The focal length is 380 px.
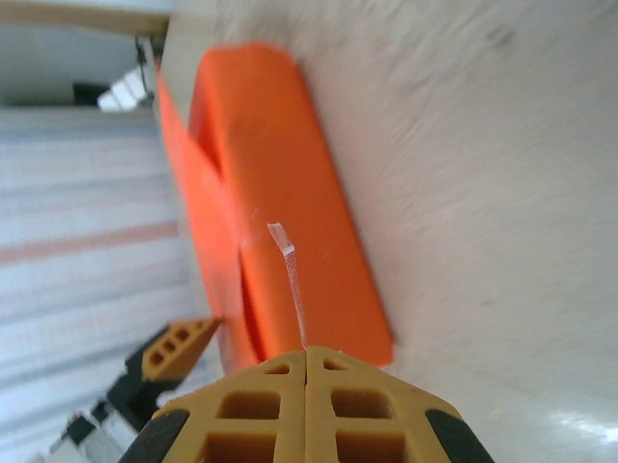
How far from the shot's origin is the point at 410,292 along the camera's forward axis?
208 mm

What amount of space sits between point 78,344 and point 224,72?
0.698m

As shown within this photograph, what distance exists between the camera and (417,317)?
206 mm

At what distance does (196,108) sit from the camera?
0.259 m

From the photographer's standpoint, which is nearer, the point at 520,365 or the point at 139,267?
the point at 520,365

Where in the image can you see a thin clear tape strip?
(293, 280)

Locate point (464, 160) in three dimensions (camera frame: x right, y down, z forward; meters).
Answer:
(0.068, -0.030, 0.164)

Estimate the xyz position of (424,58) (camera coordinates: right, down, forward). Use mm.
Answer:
(54, -78, 173)

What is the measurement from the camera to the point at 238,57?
24.2 cm

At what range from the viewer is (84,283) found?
0.746 meters

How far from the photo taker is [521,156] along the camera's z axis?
5.57 inches

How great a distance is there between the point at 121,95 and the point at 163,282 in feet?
7.598

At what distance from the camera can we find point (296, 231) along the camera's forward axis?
0.722ft

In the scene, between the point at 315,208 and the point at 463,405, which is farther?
the point at 315,208

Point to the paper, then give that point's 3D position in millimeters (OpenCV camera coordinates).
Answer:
(280, 193), at (-15, -21, 223)

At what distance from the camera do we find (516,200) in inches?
5.76

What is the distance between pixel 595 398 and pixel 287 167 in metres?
0.178

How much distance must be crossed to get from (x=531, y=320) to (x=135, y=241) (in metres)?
0.791

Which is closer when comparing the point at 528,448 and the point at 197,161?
the point at 528,448
